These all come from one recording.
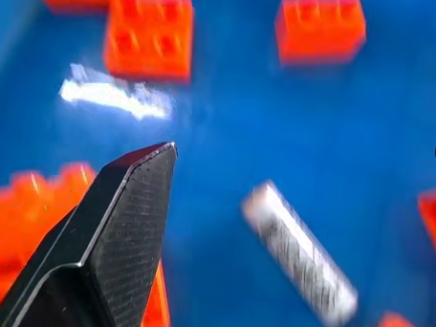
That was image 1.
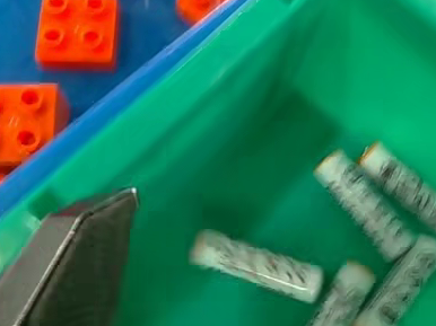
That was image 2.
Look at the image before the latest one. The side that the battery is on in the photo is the right.
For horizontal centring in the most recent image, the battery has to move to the left.
